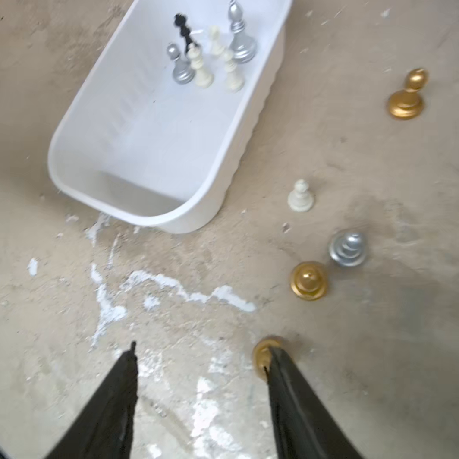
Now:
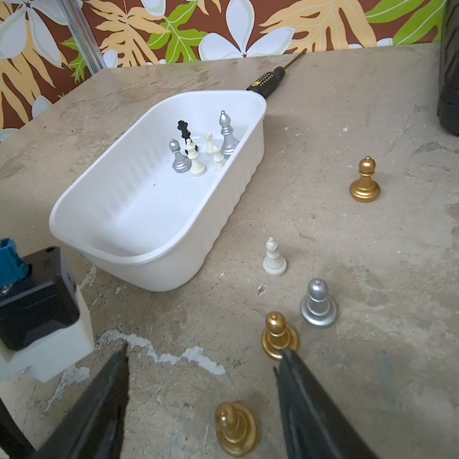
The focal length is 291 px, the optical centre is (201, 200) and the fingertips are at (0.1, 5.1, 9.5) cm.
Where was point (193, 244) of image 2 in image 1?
[215, 191]
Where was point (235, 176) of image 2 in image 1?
[256, 98]
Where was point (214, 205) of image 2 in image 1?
[235, 144]
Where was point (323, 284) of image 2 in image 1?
[359, 235]
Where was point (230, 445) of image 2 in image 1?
[263, 373]
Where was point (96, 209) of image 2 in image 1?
[95, 139]
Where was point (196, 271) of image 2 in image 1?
[217, 210]
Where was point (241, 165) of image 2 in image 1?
[262, 83]
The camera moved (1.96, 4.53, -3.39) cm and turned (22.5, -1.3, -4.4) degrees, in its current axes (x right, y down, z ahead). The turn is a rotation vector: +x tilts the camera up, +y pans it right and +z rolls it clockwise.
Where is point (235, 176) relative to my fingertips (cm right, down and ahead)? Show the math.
Match in image 1: (256, 98)
Lens distortion: small, but non-square pixels can throw off triangulation
Depth by eye: about 28.1 cm
Right of the camera = (x - centre x) * depth / focal length = (235 - 201) * 28.1 / 291 = 3.3 cm
Down from the camera = (y - centre y) * depth / focal length = (176 - 200) * 28.1 / 291 = -2.3 cm
Offset = (right, down, depth) - fingertips = (3.3, -2.3, 28.1) - (0.1, 5.1, 9.5) = (3.2, -7.4, 18.6) cm
If I closed now, would that point be between the fingertips? no
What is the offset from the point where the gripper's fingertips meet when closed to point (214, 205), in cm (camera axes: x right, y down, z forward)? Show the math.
Match in image 1: (235, 144)
Lens distortion: small
Without the rotation = (235, 144) rotated by (-22.5, 1.3, 4.4) degrees = (242, 263)
Disparity in y = 263 - 205 = 58 px
Pixels from centre = 263 - 200 = 63 px
Depth = (focal length * move down - pixels from centre * move ahead) / disparity = (291 * 4.53 - 63 * (-3.39)) / 58 = (1318.23 - (-213.57)) / 58 = 1531.8 / 58 = 26.4 cm
Right of the camera = (x - centre x) * depth / focal length = (214 - 201) * 26.4 / 291 = 1.2 cm
Down from the camera = (y - centre y) * depth / focal length = (205 - 200) * 26.4 / 291 = 0.5 cm
Offset = (right, down, depth) - fingertips = (1.2, 0.5, 26.4) - (0.1, 5.1, 9.5) = (1.1, -4.6, 16.9) cm
If I closed now, would that point be between the fingertips? no
